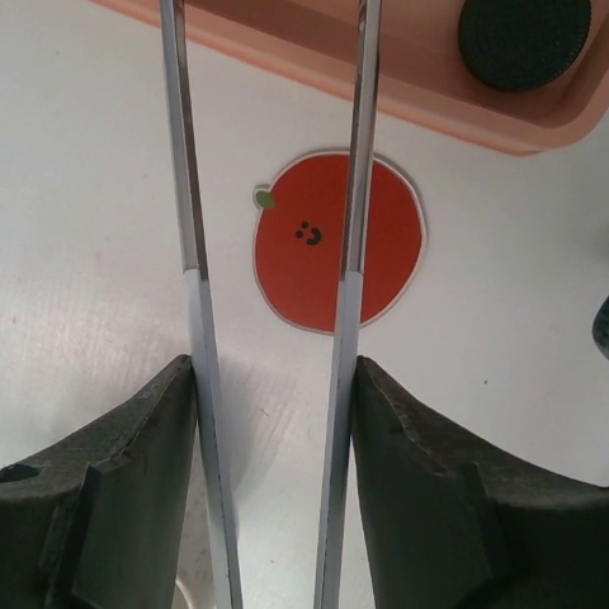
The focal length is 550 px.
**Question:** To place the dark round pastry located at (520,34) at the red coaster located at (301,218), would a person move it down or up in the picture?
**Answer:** down

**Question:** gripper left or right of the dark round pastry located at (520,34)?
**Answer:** left

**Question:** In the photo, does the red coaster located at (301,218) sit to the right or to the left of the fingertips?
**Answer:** right

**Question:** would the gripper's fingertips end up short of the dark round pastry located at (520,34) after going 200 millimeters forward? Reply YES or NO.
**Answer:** NO

